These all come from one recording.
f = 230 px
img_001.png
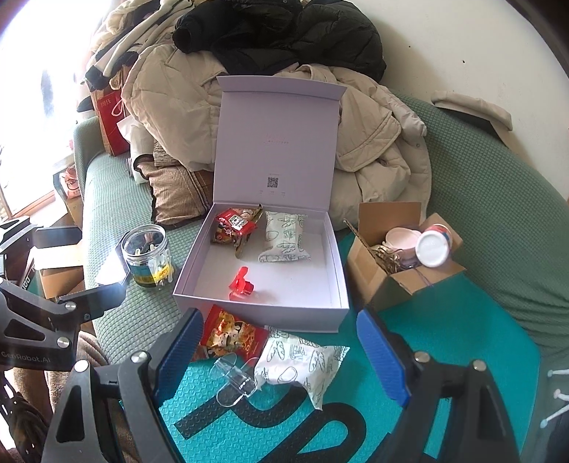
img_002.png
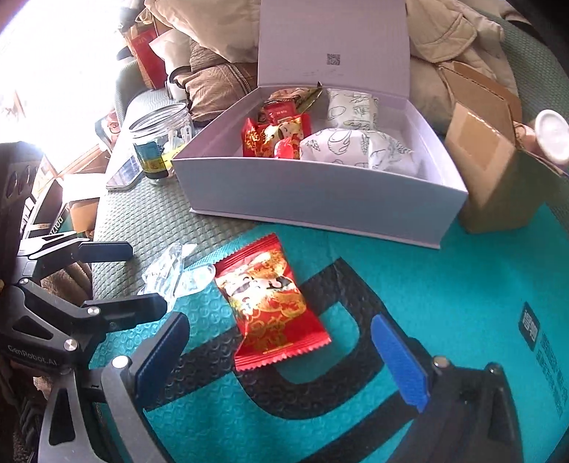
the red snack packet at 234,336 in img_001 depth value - 24.0 cm
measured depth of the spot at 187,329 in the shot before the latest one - 8.9 cm
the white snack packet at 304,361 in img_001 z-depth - 21.8 cm
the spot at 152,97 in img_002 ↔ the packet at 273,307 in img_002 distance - 85.7 cm
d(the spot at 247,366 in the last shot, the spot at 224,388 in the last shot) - 2.7 cm
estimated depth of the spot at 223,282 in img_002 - 13.5 cm
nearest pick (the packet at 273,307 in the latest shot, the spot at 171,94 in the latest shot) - the packet at 273,307 in the latest shot
